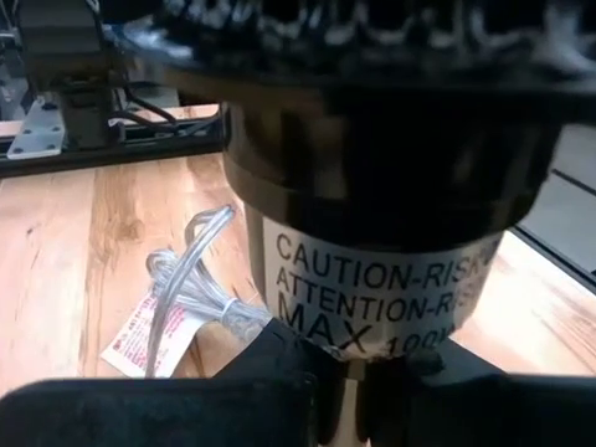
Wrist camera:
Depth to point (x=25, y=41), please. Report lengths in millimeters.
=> 371 millimeters
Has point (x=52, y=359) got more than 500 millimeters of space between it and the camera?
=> no
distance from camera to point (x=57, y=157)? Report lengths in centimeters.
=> 40.1 centimeters
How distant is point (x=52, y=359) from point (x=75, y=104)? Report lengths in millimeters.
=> 277 millimeters
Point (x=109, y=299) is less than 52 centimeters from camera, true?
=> yes
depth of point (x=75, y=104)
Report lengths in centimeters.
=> 40.8 centimeters
